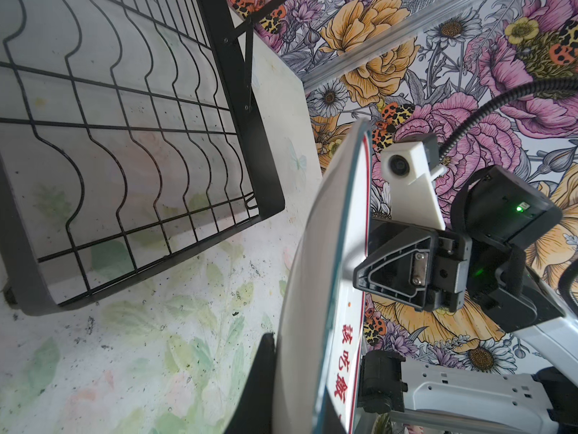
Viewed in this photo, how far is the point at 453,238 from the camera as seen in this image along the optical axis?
21.9cm

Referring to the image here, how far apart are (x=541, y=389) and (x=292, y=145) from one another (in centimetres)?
60.0

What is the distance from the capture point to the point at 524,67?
1.939 ft

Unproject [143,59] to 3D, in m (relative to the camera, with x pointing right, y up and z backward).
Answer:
(-0.156, 0.158, -0.253)

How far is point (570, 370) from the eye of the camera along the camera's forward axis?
0.979 ft

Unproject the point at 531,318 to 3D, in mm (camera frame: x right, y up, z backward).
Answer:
(258, -101, -267)

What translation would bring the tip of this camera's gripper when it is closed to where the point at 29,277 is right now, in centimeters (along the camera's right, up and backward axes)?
(-13.5, 1.8, -3.2)

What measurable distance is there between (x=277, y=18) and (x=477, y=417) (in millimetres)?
844

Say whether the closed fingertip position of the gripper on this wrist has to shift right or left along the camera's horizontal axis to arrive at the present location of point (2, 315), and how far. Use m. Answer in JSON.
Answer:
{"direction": "left", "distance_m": 0.183}

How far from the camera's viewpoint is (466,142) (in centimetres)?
65.6

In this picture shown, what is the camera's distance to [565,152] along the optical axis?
0.568 m

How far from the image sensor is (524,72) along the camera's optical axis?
0.592 metres

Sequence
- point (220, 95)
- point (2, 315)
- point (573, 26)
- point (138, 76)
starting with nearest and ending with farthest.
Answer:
point (2, 315) < point (138, 76) < point (220, 95) < point (573, 26)

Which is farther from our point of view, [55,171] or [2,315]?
[55,171]

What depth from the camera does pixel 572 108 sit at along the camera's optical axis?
21.92 inches

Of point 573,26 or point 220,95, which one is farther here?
point 573,26

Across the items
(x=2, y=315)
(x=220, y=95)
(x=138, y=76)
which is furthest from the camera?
(x=220, y=95)

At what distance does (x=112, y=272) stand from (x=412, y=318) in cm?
77.8

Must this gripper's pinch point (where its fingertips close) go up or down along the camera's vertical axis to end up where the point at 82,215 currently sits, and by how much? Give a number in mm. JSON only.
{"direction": "up", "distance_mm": 49}

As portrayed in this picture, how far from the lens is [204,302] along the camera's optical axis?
0.966 ft

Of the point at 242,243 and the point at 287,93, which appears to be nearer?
the point at 242,243

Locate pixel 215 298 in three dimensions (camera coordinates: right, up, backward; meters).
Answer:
(-0.094, -0.095, -0.309)

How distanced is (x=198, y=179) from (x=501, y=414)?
546 mm

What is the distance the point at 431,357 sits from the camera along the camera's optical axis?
0.723m

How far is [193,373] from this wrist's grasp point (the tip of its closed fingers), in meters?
0.226

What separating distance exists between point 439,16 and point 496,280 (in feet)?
2.351

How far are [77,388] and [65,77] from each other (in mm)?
222
